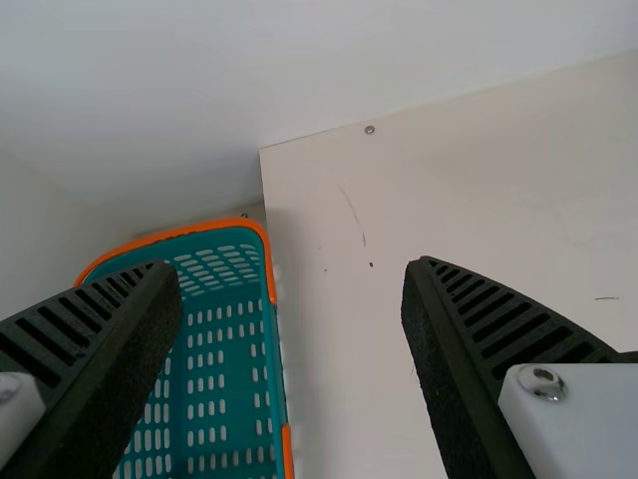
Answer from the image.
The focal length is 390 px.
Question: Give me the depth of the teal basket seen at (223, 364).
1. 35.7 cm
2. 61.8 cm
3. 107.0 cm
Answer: 2

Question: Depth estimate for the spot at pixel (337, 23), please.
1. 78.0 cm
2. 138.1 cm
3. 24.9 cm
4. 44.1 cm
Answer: 4

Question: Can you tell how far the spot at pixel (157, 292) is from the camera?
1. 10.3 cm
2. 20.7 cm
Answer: 1

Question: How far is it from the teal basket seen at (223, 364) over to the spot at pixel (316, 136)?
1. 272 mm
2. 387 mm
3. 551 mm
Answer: 2

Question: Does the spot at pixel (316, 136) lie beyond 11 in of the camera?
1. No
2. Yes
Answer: 2

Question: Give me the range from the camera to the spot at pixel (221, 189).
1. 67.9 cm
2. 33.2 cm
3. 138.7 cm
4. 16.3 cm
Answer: 1

